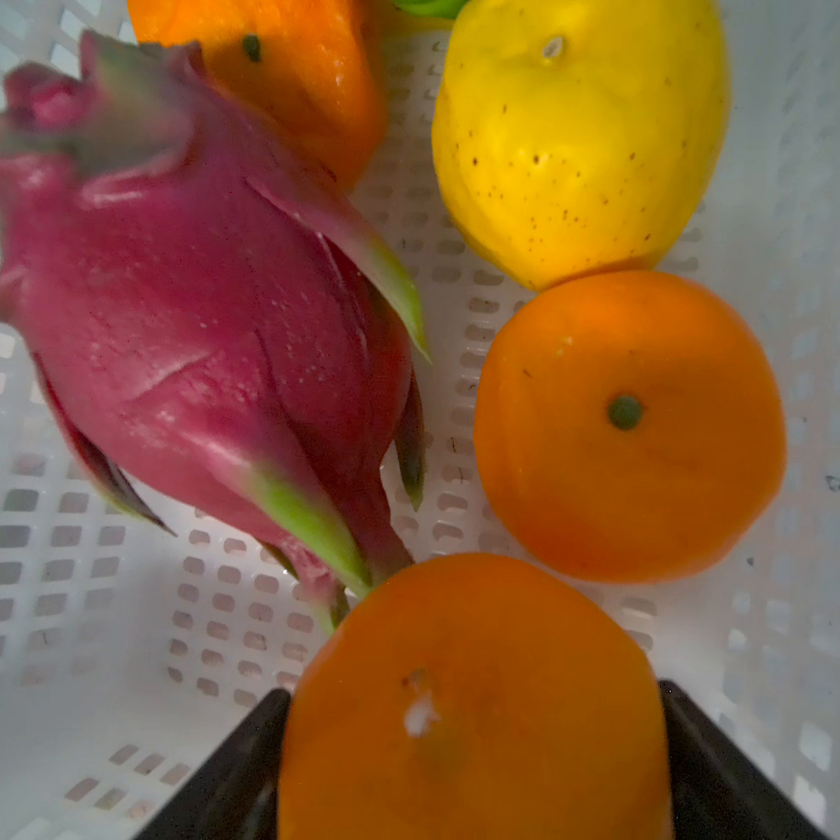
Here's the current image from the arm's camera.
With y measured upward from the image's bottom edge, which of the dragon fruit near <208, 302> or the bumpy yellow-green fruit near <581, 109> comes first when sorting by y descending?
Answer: the bumpy yellow-green fruit
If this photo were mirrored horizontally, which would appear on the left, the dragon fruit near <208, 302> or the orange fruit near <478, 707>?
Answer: the orange fruit
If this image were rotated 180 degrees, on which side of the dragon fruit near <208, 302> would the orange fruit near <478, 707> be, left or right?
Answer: left
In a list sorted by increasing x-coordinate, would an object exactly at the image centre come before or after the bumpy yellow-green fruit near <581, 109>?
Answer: before
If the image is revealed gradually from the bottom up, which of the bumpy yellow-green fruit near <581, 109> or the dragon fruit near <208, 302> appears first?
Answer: the dragon fruit
